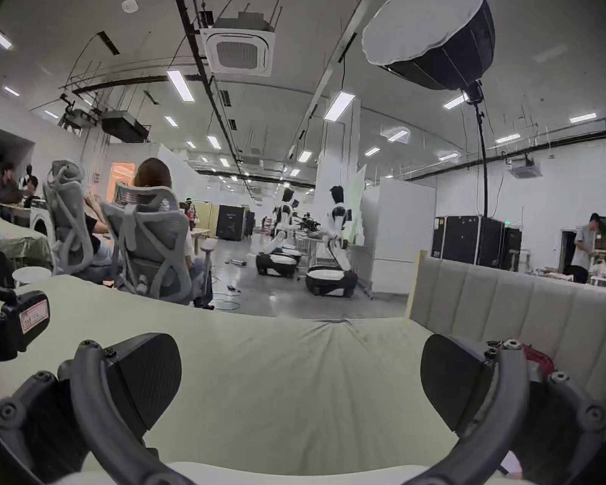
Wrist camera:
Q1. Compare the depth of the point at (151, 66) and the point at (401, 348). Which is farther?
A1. the point at (151, 66)

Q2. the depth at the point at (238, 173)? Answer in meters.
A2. 7.85 meters

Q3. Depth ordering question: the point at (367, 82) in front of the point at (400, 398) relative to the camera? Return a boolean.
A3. false

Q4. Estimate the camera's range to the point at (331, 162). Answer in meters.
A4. 5.82 meters

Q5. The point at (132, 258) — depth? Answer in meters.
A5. 0.92 meters

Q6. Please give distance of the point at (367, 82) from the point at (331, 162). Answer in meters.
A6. 2.54 meters

